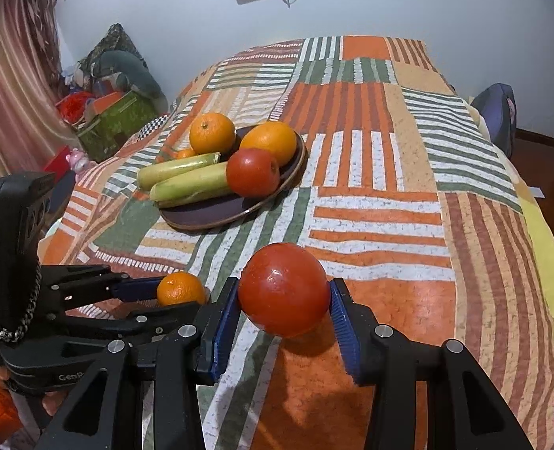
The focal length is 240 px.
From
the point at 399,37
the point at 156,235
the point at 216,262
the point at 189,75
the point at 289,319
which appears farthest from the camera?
the point at 189,75

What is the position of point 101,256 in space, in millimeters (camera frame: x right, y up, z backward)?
(-232, -41, -260)

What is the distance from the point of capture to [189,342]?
71mm

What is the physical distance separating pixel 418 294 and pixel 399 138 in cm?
19.8

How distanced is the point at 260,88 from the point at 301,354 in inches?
19.12

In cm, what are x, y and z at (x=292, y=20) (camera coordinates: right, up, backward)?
(7.2, 106.0, -93.8)

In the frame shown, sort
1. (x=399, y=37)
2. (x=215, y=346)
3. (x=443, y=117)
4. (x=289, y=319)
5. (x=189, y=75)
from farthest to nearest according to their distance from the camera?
(x=189, y=75), (x=399, y=37), (x=443, y=117), (x=289, y=319), (x=215, y=346)

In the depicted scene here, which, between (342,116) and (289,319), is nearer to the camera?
(289,319)

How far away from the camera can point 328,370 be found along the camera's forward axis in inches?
4.99

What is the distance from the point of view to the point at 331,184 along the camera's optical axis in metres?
0.231

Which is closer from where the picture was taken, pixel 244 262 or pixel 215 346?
pixel 215 346

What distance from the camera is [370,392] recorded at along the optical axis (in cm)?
11.3

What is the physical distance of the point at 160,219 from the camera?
0.282 m

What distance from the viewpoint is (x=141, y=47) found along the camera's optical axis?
44.04 inches

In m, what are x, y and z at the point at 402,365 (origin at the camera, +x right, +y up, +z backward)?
(0.037, -0.042, -0.057)

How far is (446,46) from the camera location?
2.592 ft

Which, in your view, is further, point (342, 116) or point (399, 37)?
point (399, 37)

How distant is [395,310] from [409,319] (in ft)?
0.039

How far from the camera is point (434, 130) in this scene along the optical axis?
0.836 ft

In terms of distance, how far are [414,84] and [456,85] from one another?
1.082m

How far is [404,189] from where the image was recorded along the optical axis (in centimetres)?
20.6

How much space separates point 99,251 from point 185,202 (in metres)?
0.152

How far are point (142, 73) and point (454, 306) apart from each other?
1.788 meters
